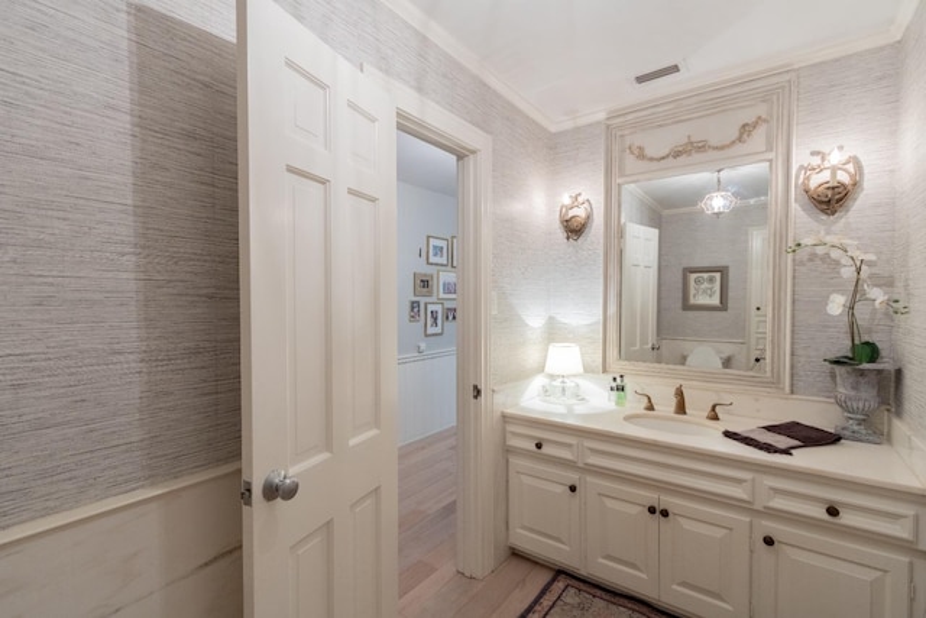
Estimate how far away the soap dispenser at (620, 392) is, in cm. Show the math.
Opposite edges: (619, 373), (620, 407)
Real span ≈ 18.8 cm
Span in the image = √((620 - 619)² + (407 - 373)²) = 34 px
Focal length ≈ 410 px
Depth = focal length × real span / span in the image = 410 × 18.8 / 34 = 226.7 cm
